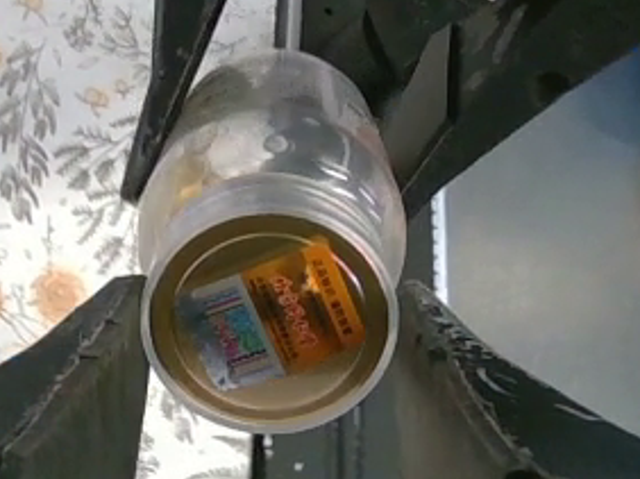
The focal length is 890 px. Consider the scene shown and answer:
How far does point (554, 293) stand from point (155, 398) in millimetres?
317

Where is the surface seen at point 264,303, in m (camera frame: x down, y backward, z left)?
(0.010, -0.136, 0.009)

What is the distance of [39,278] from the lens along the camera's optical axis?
1.479ft

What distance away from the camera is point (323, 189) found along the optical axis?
14.4 centimetres

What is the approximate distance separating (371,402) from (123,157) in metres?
0.20

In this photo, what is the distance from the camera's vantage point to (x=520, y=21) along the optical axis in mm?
180

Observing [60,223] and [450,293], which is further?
[450,293]

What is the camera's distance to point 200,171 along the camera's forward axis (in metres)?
0.15

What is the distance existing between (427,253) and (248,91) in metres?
0.42

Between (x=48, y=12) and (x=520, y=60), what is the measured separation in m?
0.39

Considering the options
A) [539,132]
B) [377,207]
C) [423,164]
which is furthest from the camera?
[539,132]

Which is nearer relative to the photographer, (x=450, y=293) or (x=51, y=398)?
(x=51, y=398)

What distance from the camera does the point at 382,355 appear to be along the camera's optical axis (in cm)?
14.1

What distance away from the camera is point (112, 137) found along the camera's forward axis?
19.65 inches

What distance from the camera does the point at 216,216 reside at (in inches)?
5.26

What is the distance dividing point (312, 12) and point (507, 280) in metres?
0.23

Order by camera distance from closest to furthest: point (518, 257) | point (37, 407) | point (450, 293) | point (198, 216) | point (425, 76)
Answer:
point (37, 407), point (198, 216), point (425, 76), point (450, 293), point (518, 257)

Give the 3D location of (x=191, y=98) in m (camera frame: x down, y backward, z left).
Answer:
(-0.032, -0.197, 0.029)

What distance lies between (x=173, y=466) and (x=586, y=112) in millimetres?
464

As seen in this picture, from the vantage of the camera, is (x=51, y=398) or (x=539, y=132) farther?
(x=539, y=132)

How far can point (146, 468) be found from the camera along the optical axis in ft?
1.48

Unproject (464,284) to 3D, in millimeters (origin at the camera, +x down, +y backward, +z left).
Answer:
(30, -605, -96)

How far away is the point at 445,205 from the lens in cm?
62.0
